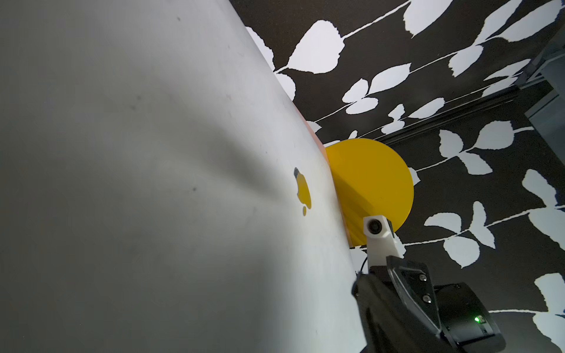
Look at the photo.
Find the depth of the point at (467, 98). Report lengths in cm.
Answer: 58.9 centimetres
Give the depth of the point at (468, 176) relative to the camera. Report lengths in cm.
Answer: 59.0 centimetres
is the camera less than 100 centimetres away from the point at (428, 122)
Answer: yes
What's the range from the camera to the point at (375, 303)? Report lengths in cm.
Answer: 7.9 centimetres
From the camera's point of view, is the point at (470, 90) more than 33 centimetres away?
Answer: yes
